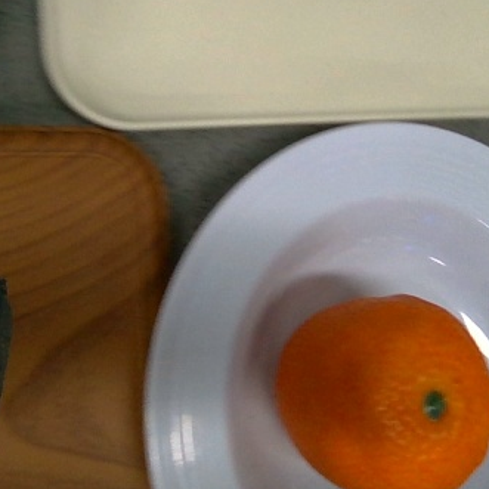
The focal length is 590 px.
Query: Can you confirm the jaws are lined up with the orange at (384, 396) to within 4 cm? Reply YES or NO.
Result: NO
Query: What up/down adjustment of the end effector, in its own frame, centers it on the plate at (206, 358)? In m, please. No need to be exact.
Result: down: 0.09
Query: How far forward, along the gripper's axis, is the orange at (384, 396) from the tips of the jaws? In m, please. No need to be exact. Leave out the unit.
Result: 0.05
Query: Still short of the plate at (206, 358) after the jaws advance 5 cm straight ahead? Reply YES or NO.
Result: YES
